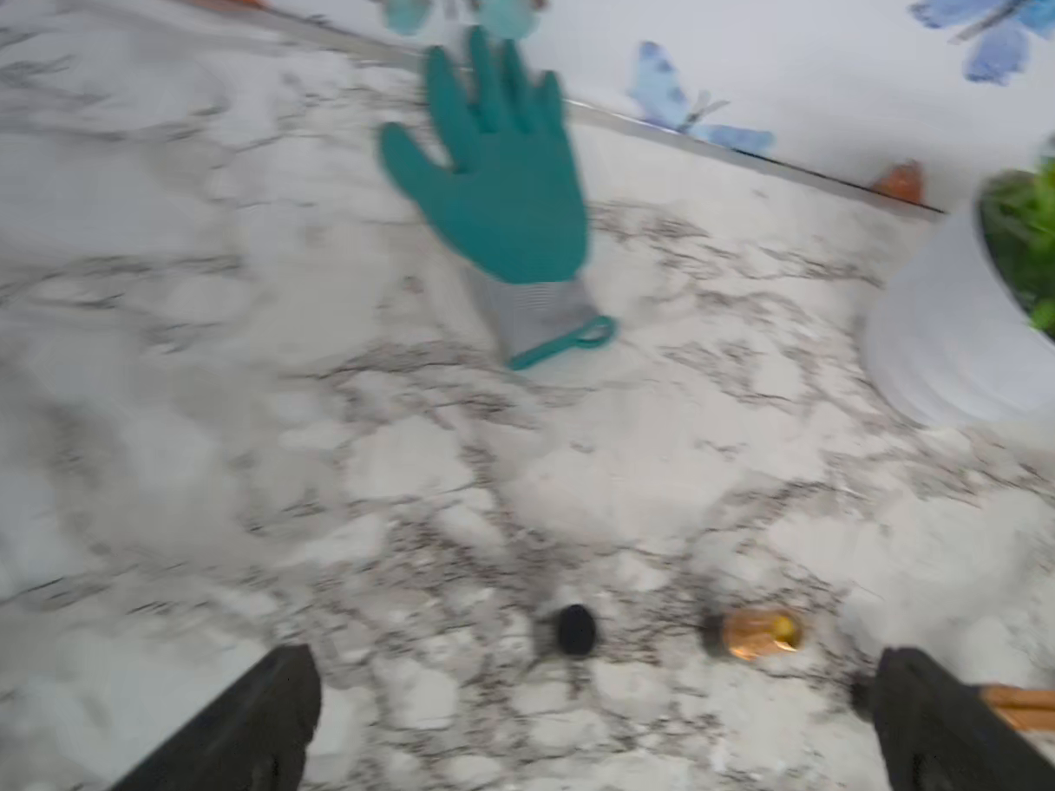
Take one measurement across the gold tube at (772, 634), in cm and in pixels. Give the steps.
Real size: about 3.7 cm
Edges: (720, 634), (803, 634)
Size in pixels = 803 - 720 = 83 px
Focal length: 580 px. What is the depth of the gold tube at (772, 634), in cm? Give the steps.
Distance = focal length * real size / size in pixels = 580 * 3.7 / 83 = 25.9 cm
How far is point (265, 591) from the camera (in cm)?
24.6
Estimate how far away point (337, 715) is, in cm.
23.5
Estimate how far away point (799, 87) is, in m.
0.439
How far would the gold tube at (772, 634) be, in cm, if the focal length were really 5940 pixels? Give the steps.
Distance = focal length * real size / size in pixels = 5940 * 3.7 / 83 = 264.8 cm
